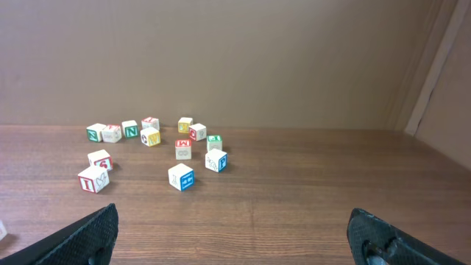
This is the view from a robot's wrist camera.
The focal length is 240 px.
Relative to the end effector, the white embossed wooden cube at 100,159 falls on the left.
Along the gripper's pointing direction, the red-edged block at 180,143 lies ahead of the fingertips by 14.1 inches.
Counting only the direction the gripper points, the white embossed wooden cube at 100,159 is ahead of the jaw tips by 11.4 inches.
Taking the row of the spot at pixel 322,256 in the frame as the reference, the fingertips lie above it.
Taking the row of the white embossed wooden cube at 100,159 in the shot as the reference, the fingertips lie below it.
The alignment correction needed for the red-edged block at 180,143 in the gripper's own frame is 4.3 inches to the left and 5.9 inches down.
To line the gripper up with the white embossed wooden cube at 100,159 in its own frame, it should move 9.3 inches to the left and 5.8 inches down.
